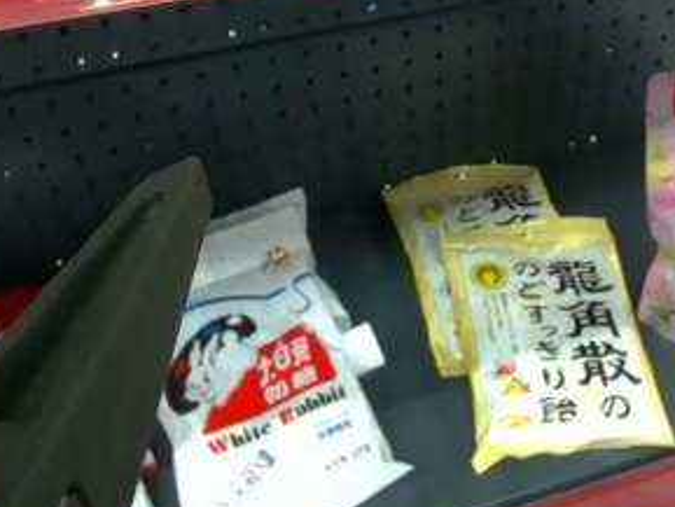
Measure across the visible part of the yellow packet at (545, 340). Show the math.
Actual span ≈ 12.0 cm
Edges: (467, 352), (636, 328)
Apparent span = √((636 - 467)² + (352 - 328)²) = 171 px
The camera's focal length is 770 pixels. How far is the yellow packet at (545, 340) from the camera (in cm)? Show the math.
Distance from the camera = focal length · actual span / apparent span = 770 · 12.0 / 171 = 54.0 cm
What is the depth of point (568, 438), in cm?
48.6
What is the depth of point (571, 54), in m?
0.625
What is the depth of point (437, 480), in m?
0.480
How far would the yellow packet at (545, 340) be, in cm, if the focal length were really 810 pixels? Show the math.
Distance from the camera = focal length · actual span / apparent span = 810 · 12.0 / 171 = 56.8 cm
